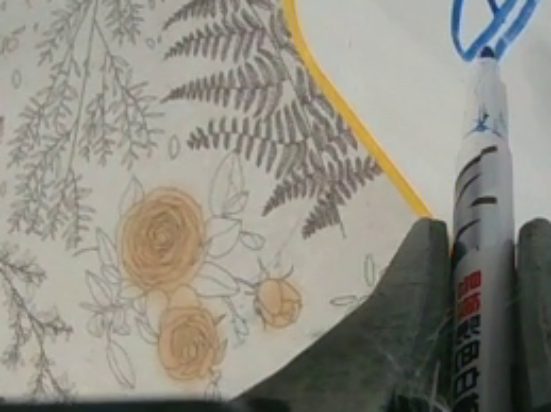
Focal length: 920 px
### How distant is pixel (105,353) from pixel (460,300)? I need it in meters. Number only.
0.289

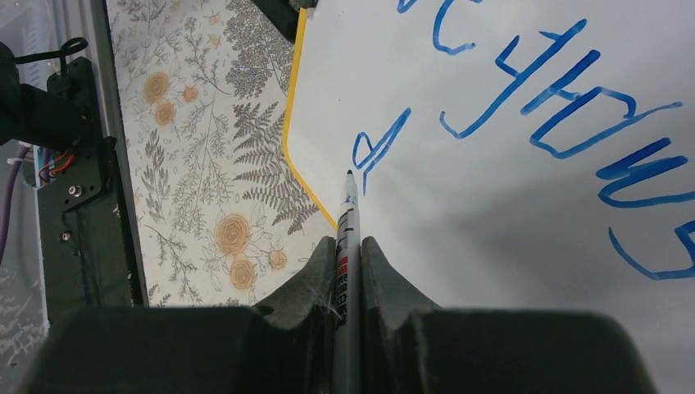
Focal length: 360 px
### How distant is pixel (597,152) from pixel (11,224)? I need it in meters. Number only.
0.618

